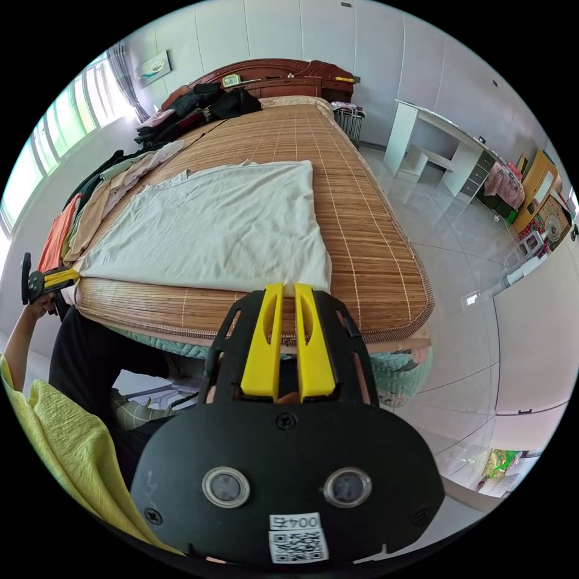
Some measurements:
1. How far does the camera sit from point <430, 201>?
Roughly 1.258m.
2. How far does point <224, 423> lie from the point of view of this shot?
Roughly 0.043m.
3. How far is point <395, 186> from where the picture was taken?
Roughly 1.324m.
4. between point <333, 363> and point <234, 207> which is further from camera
Point <234, 207>.
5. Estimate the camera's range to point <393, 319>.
Roughly 0.194m.
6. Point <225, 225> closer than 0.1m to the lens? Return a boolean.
False
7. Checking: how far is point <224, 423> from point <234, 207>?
Roughly 0.334m.
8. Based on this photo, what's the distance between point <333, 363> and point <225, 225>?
Roughly 0.279m.
